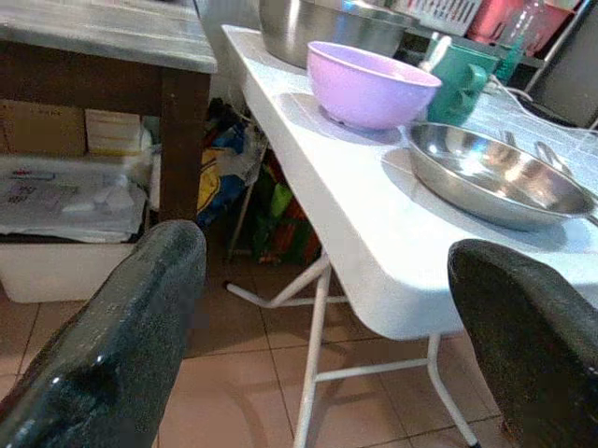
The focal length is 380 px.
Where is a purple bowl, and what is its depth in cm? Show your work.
Location: (370, 91)
Edge pixels: (308, 73), (423, 108)
Span in the image = √((423 - 308)² + (108 - 73)²) = 120 px
Actual span ≈ 12.2 cm
Distance = focal length · actual span / span in the image = 380 · 12.2 / 120 = 38.6 cm
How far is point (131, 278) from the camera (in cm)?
6.8
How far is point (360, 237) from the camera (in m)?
0.243
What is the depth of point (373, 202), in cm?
28.3
